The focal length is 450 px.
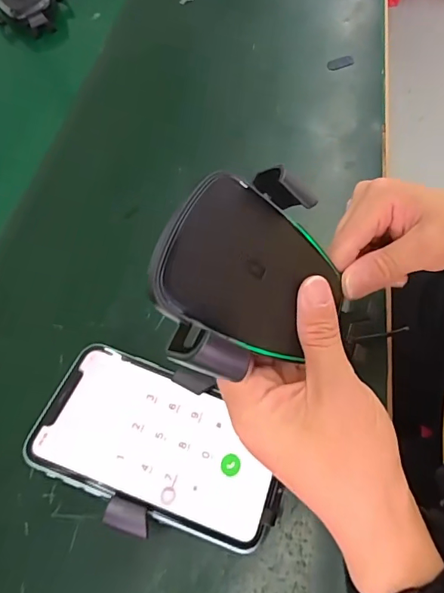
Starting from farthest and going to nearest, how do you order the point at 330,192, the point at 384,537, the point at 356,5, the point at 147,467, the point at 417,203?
the point at 356,5
the point at 330,192
the point at 147,467
the point at 417,203
the point at 384,537

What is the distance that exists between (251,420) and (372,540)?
0.069 metres

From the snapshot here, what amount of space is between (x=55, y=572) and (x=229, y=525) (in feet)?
0.384

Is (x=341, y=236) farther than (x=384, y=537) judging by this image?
Yes

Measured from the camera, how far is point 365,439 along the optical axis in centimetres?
20.4

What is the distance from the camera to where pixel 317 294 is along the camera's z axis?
0.219 metres

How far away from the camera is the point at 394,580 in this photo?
207mm

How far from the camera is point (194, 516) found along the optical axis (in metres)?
0.300

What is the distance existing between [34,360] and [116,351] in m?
0.092

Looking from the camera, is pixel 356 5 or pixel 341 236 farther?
pixel 356 5

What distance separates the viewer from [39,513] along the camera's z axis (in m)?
0.354

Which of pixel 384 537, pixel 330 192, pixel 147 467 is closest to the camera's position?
pixel 384 537

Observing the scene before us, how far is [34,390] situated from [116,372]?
0.088 metres

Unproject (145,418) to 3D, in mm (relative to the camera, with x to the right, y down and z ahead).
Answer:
(-44, 70, 319)

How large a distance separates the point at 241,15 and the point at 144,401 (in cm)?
46.0

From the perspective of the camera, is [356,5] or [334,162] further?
[356,5]

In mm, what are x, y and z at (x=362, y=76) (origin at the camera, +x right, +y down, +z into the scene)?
(153, -238, 426)

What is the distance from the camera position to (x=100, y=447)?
311mm

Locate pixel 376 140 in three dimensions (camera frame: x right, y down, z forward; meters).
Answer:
(0.152, -0.154, 0.398)

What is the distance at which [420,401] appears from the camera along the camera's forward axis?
527 millimetres

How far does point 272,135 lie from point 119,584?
1.157ft

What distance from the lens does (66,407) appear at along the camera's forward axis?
318mm

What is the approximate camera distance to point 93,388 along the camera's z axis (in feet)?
1.061
